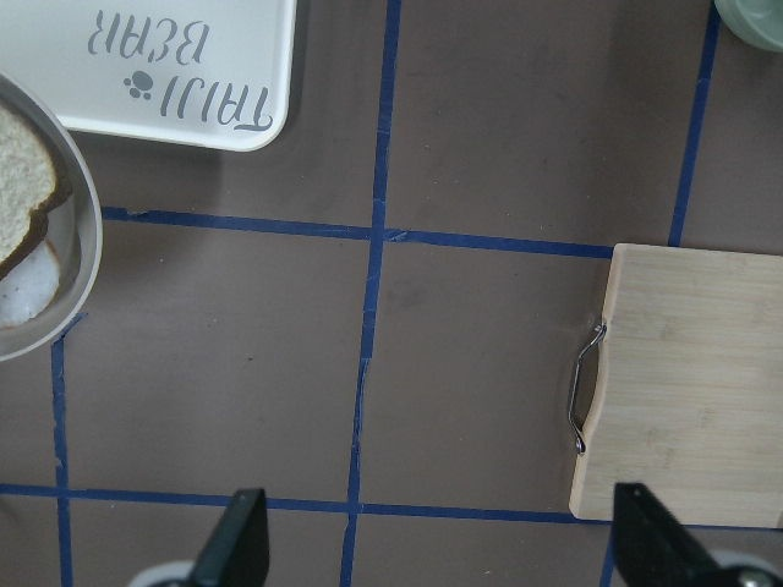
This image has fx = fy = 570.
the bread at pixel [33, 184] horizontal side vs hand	Left
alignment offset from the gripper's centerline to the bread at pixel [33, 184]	Left 21.5 centimeters; up 10.1 centimeters
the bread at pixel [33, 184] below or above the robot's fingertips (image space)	Above
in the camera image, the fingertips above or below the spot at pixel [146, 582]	Above
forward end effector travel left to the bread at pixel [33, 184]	16.9 centimeters
